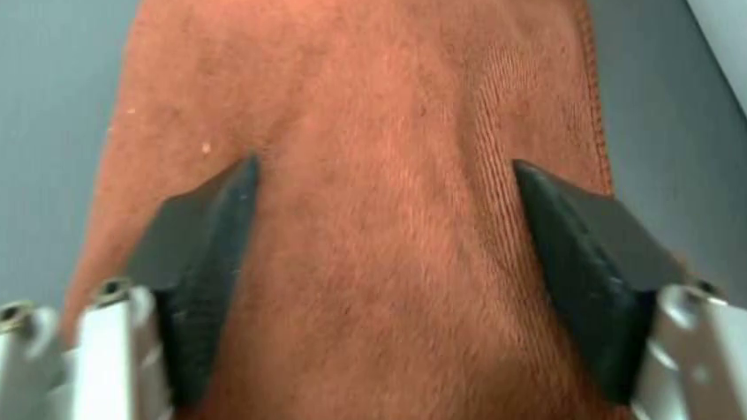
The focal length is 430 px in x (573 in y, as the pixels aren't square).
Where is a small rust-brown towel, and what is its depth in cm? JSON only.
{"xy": [316, 32], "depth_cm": 16.4}
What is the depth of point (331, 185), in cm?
14.0
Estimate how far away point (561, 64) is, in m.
0.168
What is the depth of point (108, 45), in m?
0.165
